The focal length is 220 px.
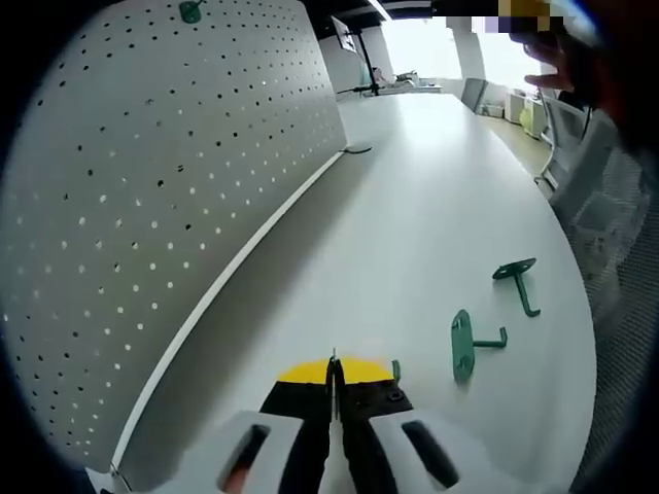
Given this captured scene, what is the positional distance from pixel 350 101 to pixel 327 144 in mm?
1432

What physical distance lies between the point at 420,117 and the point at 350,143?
12.65 inches

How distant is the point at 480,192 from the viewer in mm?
220

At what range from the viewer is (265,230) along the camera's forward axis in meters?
0.269

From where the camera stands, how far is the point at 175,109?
126mm

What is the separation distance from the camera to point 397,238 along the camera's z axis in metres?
0.202

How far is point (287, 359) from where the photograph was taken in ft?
0.467

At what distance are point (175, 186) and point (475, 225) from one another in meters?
0.289

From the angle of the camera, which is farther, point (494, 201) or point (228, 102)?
point (494, 201)

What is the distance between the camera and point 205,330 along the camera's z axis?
0.581ft

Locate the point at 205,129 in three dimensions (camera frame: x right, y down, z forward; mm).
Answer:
(-125, -126, 162)

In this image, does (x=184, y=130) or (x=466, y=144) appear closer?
(x=184, y=130)

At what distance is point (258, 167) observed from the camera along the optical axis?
0.239m

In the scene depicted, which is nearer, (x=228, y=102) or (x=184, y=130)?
(x=184, y=130)

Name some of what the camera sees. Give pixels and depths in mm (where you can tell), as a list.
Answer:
- white table (412, 205): 234 mm
- mesh chair (618, 226)
- white pegboard (154, 205): 137 mm

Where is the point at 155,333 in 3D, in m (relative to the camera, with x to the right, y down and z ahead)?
(-0.166, 0.074, 0.146)

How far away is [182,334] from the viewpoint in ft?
0.567

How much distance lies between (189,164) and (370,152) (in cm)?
32.9
